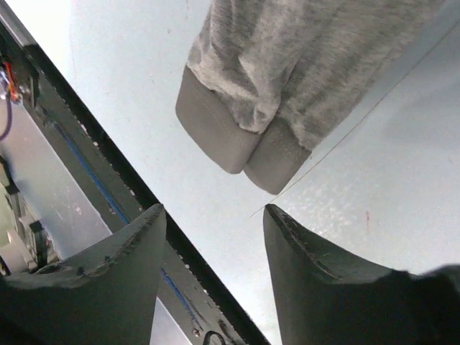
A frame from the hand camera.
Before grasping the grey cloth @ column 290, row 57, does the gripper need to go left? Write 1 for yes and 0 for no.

0

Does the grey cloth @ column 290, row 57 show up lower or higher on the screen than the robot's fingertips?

higher

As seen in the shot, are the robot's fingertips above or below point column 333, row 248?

above

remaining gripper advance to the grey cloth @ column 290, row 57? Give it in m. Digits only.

0.029

